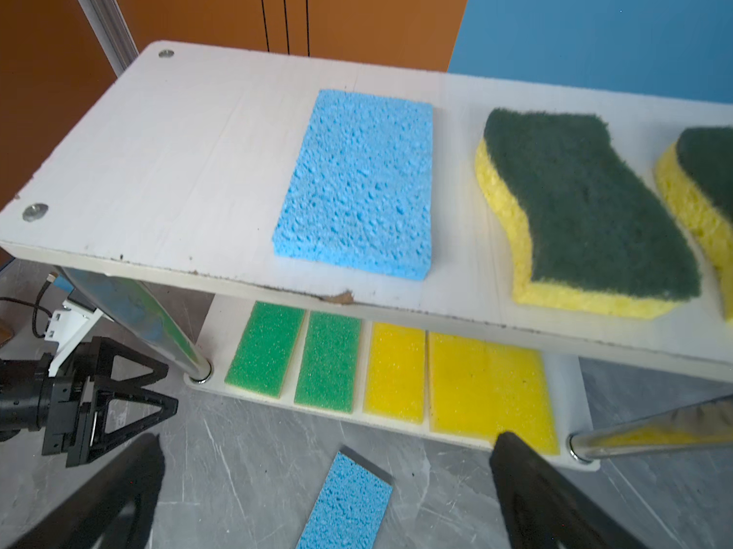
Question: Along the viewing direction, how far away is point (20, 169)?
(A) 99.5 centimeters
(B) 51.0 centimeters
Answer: (B) 51.0 centimeters

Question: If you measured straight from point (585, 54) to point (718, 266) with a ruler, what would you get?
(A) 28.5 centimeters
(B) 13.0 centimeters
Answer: (A) 28.5 centimeters

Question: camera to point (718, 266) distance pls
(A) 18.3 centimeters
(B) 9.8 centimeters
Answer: (A) 18.3 centimeters

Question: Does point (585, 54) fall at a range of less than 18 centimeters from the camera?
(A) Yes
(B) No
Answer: (B) No

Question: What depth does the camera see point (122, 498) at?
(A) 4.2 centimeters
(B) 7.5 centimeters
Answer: (B) 7.5 centimeters

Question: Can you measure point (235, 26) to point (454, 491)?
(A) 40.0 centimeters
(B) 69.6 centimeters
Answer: (B) 69.6 centimeters

